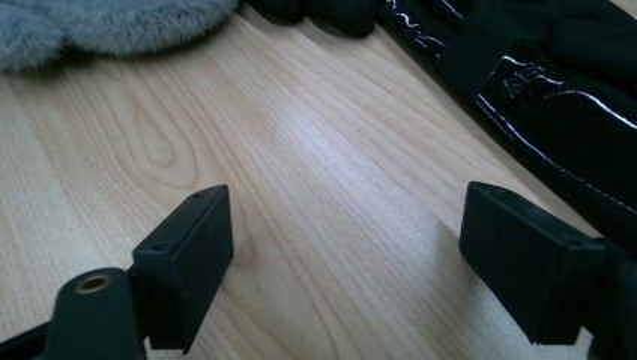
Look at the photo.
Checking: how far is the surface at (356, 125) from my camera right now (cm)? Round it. 13 centimeters or so.
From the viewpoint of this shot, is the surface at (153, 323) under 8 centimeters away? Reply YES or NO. YES
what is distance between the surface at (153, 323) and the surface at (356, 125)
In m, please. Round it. I get 0.10 meters.
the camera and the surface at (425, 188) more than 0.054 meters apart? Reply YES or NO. YES
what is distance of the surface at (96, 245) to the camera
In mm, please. Roughly 105 millimeters from the viewpoint.
